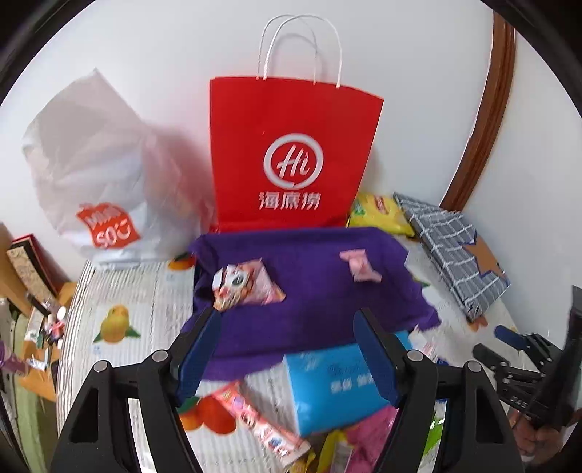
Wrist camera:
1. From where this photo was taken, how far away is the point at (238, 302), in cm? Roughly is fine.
27 cm
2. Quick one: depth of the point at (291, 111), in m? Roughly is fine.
0.24 m
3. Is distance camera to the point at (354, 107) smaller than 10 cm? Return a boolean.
False
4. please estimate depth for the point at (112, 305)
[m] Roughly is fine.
0.26 m
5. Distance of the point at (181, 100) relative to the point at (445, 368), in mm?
419 mm
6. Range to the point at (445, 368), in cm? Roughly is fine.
6 cm
